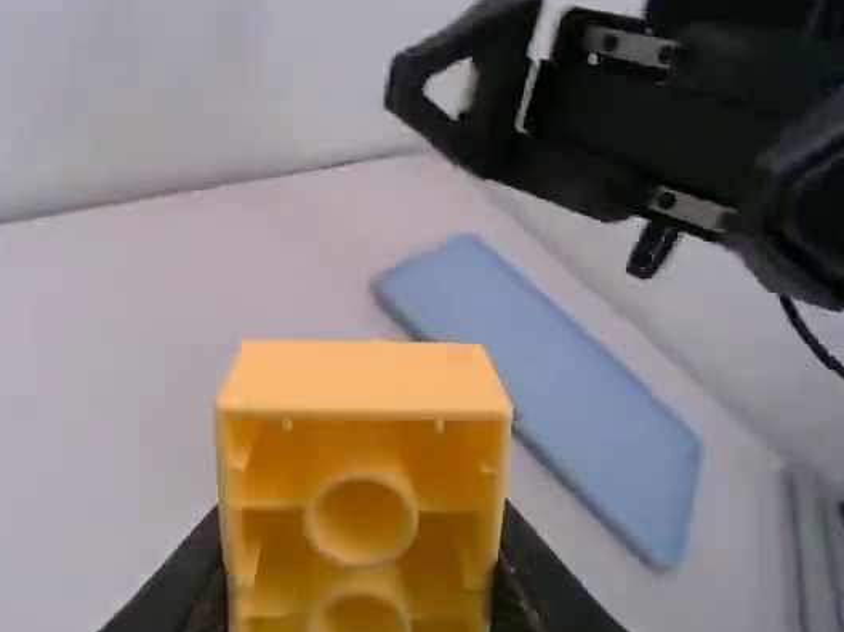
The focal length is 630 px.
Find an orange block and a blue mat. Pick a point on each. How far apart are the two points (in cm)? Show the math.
Orange block: at (369, 376), depth: about 7.8 cm
Blue mat: at (553, 389), depth: about 66.1 cm
Offset in the image plane: about 22.3 cm
Depth offset = 66.1 - 7.8 = 58.3 cm
Straight-line distance = sqrt(offset in the image plane^2 + depth offset^2) = sqrt(22.3^2 + 58.3^2) = 62.4 cm
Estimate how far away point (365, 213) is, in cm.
73.7
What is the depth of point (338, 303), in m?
0.581
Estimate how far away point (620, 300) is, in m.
0.910
